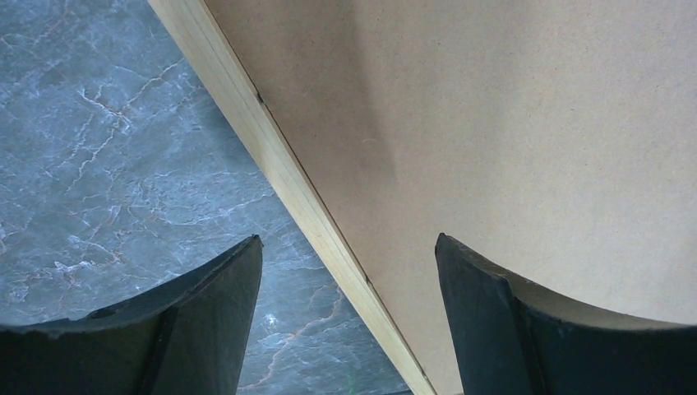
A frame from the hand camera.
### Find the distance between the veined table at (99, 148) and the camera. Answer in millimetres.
161 millimetres.

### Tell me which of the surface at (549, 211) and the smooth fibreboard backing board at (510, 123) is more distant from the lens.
The surface at (549, 211).

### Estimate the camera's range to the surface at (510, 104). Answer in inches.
6.2 inches.

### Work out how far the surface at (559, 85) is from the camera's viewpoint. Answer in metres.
0.155 metres.

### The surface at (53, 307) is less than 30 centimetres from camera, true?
Yes.

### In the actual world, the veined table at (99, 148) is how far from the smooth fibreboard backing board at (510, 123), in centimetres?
18.9 centimetres.

